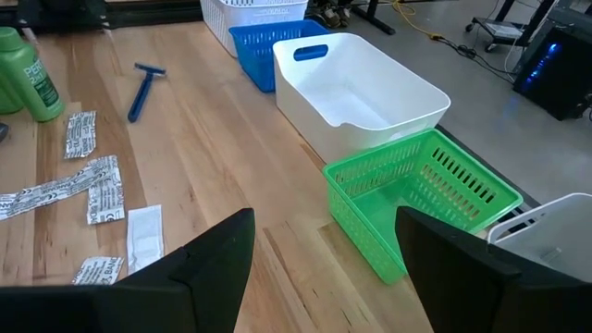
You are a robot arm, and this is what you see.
Align with the green bottle cap at column 11, row 41: left or right?
Answer: Left
Align with the white bin at column 356, row 102: left or right?
Answer: Right
Going 80 centimetres along the direction the fingers point: short of the white bin at column 356, row 102 still? Reply YES or NO.
Answer: NO
What's the vertical misalignment between the gripper heading and the green bottle cap at column 11, row 41, seen in the wrist cam? (in cm) No need to be exact. Write numbers in words.
Answer: Seven centimetres up
